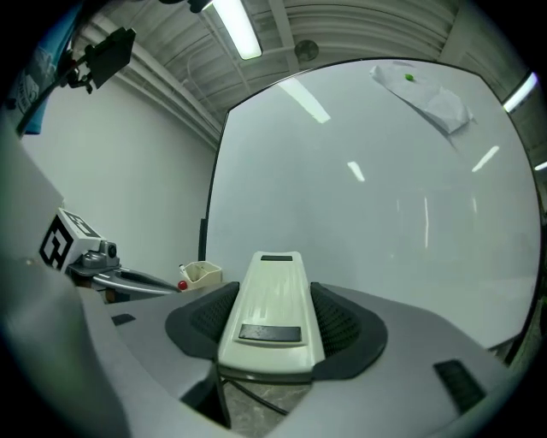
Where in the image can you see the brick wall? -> No brick wall in this image
